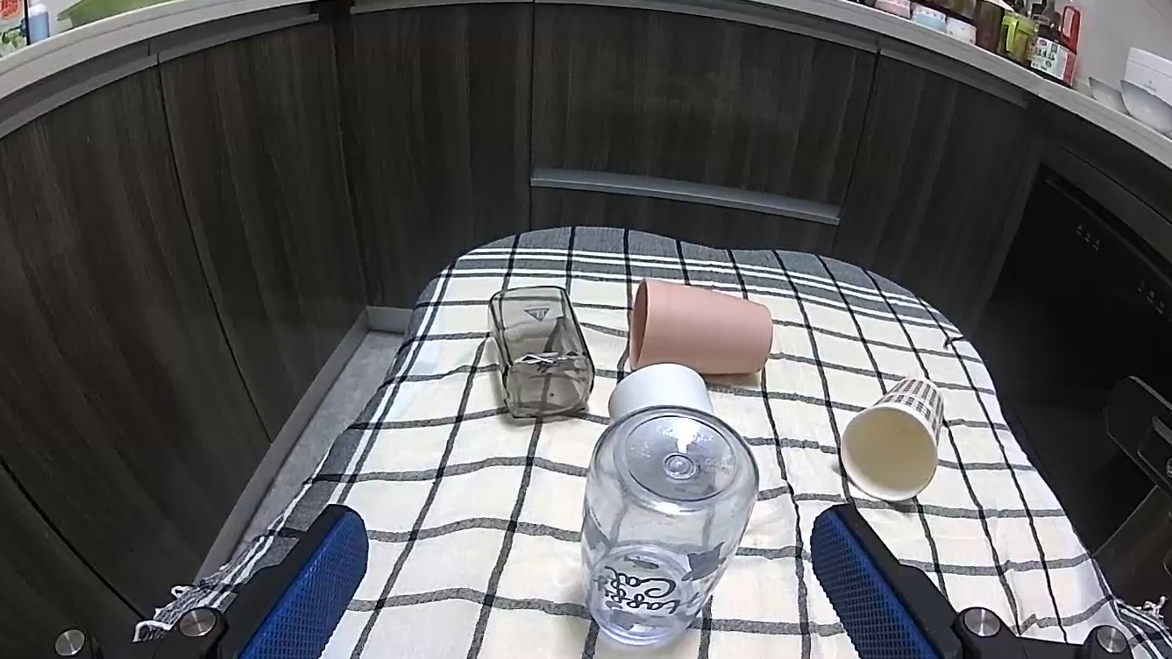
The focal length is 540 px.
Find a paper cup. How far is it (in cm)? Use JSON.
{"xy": [890, 440], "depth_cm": 32.3}
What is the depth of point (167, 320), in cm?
53.5
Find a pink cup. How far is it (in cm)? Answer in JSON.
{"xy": [714, 333], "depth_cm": 39.9}
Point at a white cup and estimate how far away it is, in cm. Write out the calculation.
Location: (665, 384)
Endpoints: (611, 394), (705, 386)
Apparent span = √((705 − 611)² + (394 − 386)²) = 94 px
Actual span ≈ 6.0 cm
Depth = focal length × actual span / apparent span = 540 × 6.0 / 94 = 34.5 cm
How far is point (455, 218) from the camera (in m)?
1.009
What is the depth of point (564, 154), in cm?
91.2
